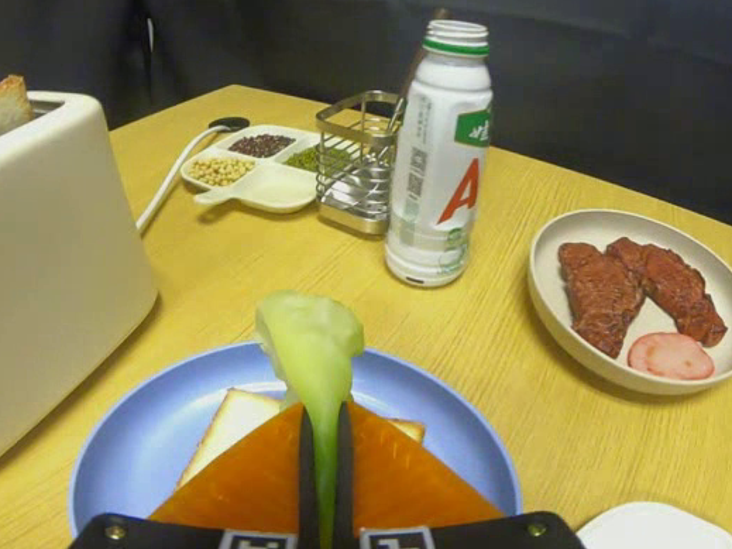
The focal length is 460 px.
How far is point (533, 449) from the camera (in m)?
0.205
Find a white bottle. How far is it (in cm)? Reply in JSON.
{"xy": [443, 134], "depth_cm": 26.4}
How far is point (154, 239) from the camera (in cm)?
38.9
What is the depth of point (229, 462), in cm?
9.9
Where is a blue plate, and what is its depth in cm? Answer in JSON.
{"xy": [143, 441], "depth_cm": 20.6}
